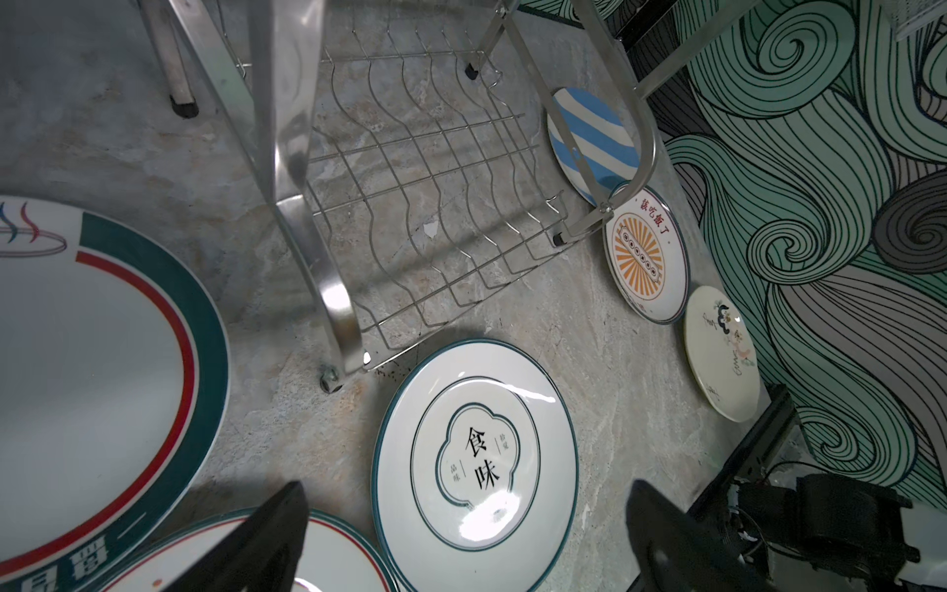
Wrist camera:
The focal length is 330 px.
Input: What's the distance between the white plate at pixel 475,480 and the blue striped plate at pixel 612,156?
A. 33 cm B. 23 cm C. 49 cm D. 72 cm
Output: C.
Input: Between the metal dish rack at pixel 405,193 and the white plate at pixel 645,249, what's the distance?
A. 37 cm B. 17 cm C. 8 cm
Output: A.
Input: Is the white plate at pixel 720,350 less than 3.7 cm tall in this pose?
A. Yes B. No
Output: A.
